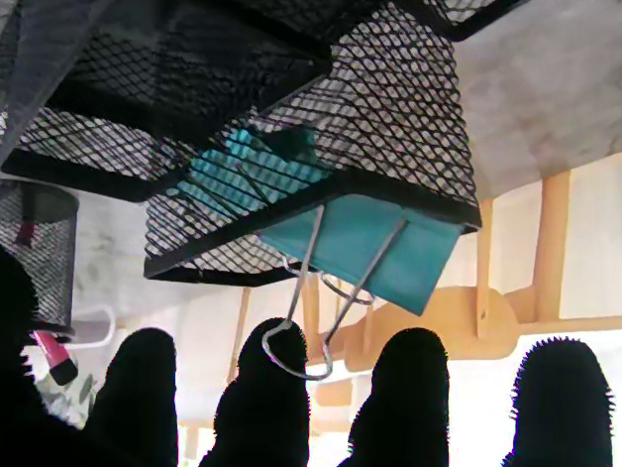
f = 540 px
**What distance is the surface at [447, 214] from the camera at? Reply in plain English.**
Looks like 13.7 cm.

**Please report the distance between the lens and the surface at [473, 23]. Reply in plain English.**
Estimated at 16.1 cm.

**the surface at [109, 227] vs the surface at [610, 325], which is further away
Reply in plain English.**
That would be the surface at [109, 227].

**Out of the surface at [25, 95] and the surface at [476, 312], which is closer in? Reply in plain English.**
The surface at [25, 95], it seems.

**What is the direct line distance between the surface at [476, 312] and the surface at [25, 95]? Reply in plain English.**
I get 33.0 cm.

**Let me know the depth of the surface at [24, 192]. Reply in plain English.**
33.6 cm, roughly.

